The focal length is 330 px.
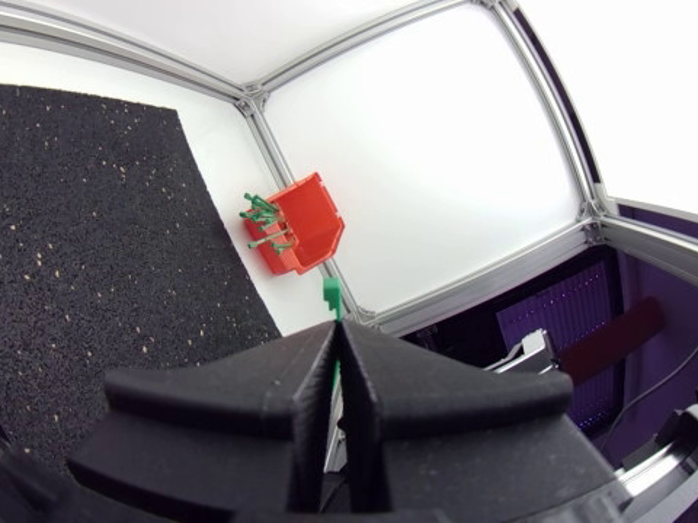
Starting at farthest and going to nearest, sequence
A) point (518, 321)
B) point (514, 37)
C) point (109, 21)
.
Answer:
point (518, 321), point (514, 37), point (109, 21)

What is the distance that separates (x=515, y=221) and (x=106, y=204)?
34.28 inches

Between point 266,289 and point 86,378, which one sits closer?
point 86,378

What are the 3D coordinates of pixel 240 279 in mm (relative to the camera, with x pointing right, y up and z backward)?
(-163, -29, -478)

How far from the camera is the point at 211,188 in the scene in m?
0.513

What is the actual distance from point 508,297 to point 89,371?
2691 millimetres

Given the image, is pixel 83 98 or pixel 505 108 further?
pixel 505 108

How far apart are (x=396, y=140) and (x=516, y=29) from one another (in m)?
0.476

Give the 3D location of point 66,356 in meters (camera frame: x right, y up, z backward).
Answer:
(-0.219, -0.081, -0.179)

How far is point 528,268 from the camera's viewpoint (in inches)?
31.05

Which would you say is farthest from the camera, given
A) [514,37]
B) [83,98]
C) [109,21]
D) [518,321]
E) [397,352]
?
[518,321]

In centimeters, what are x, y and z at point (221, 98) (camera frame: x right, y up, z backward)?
(-30.2, 38.6, -67.3)

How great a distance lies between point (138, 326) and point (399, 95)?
758 mm

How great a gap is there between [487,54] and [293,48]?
505 millimetres

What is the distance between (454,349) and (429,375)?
250.2 centimetres

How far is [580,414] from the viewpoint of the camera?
2.705 metres

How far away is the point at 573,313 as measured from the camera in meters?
2.420

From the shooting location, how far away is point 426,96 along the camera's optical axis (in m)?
0.740

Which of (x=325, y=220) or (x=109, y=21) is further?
(x=325, y=220)

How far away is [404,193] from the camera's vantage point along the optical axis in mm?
817

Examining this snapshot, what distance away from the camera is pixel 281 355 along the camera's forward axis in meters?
0.068

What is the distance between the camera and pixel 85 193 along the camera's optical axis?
24.6cm

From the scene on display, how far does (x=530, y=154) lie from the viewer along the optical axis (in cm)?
74.1
